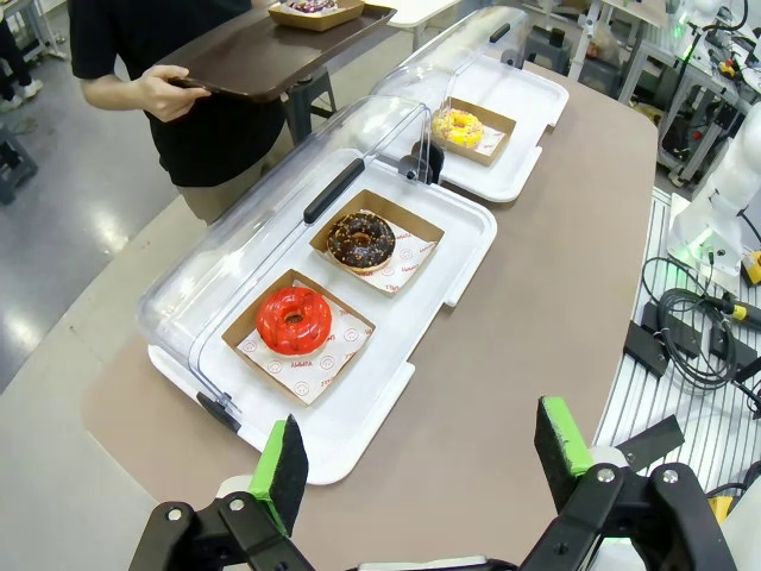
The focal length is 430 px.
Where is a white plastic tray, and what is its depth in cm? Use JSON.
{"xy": [339, 425], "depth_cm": 47.5}
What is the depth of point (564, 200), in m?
0.687
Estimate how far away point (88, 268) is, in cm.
162.4
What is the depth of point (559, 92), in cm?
84.2
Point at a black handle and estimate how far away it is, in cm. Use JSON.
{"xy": [352, 171], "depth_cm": 41.6}
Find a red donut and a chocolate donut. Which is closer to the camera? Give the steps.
Red donut: pixel (294, 318), depth ≈ 52.7 cm
Chocolate donut: pixel (360, 240), depth ≈ 58.3 cm
Compare the depths: 52.7 < 58.3
Closer: red donut
